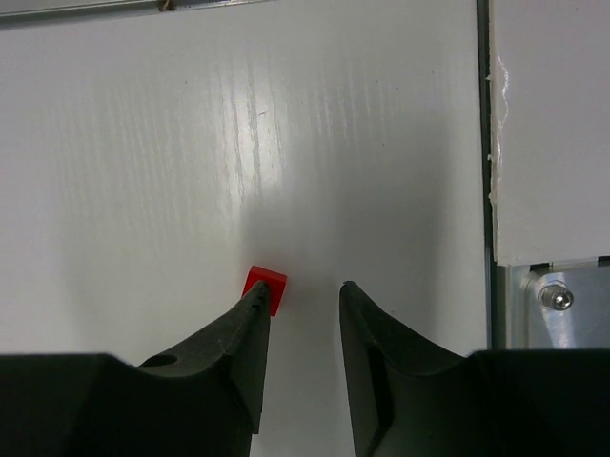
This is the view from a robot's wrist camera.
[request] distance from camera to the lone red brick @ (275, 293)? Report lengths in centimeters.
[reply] 15.9 cm
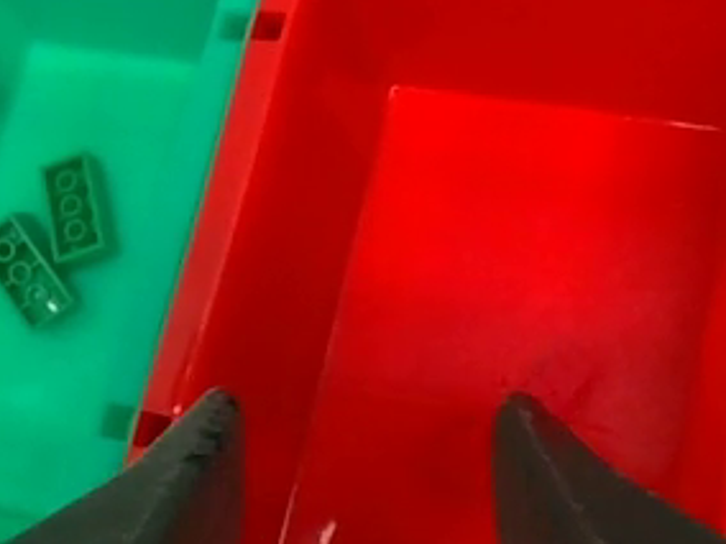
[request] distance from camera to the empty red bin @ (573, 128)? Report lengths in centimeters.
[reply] 27.4 cm
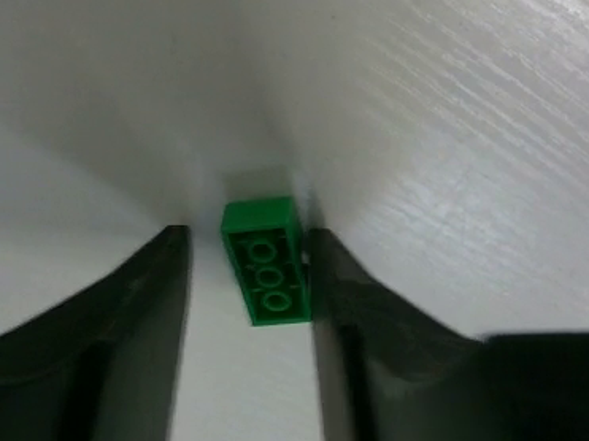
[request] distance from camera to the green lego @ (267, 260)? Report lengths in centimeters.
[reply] 14.4 cm
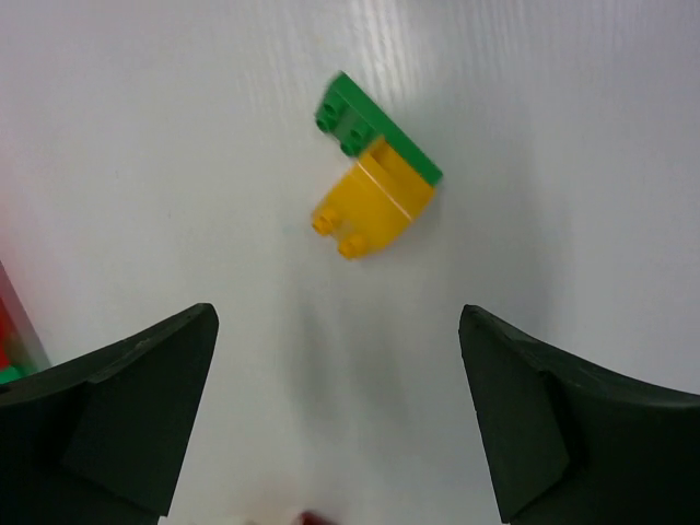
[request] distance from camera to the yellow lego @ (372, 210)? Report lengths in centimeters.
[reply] 17.2 cm
